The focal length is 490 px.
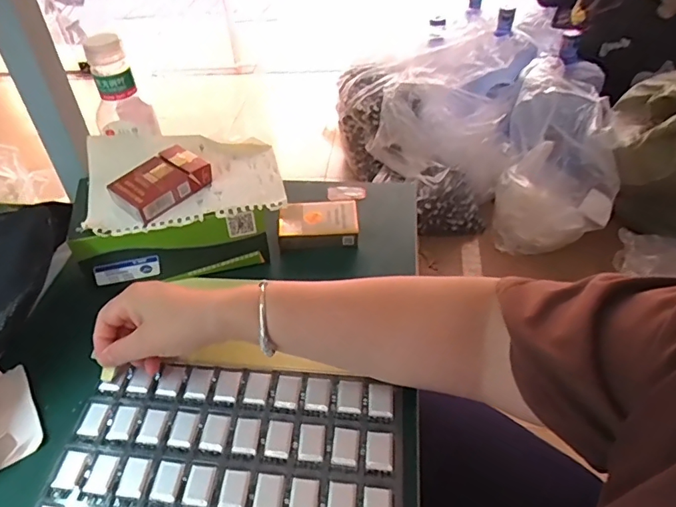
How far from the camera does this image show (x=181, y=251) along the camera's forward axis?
50.1 cm

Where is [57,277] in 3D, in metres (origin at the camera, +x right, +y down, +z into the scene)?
(-0.286, 0.024, 0.478)

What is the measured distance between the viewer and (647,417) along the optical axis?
0.26 meters

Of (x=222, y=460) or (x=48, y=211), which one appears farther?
(x=48, y=211)

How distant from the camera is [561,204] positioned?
1.43m

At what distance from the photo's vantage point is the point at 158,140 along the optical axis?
550 millimetres

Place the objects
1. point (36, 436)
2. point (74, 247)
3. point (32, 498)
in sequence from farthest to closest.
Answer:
1. point (74, 247)
2. point (36, 436)
3. point (32, 498)

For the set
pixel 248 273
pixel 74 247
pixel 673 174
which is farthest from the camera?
pixel 673 174

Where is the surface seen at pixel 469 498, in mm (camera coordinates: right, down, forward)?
(185, 347, 710)

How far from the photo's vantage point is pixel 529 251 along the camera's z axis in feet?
4.95

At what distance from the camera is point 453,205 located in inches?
61.23

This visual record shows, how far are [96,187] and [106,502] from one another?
1.034 feet

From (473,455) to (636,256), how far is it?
84.6 centimetres

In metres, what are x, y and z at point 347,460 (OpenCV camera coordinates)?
(0.007, 0.158, 0.373)

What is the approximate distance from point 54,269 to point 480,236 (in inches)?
52.23

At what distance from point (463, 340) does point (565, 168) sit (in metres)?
1.34

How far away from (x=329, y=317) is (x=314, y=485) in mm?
124

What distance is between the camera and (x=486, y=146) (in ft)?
5.10

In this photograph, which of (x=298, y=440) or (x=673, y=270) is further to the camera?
(x=673, y=270)

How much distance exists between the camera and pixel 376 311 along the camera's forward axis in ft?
1.25

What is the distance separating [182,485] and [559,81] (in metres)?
1.42

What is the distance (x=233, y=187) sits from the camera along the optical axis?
505 millimetres

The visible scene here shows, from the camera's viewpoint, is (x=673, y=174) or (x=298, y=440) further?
(x=673, y=174)
